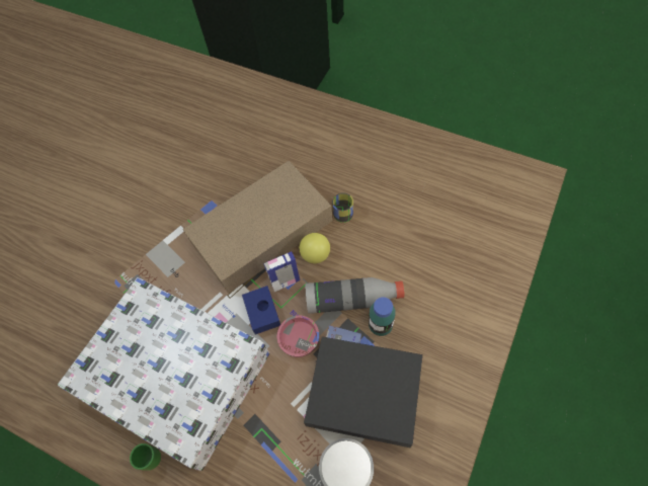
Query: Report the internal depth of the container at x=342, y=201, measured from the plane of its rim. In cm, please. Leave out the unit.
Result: 3.7
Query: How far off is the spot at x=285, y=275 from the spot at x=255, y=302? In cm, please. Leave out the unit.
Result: 6.9
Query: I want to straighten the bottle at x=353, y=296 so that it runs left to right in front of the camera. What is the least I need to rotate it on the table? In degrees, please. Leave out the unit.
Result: 5
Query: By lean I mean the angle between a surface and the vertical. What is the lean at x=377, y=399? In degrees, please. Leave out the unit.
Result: 90
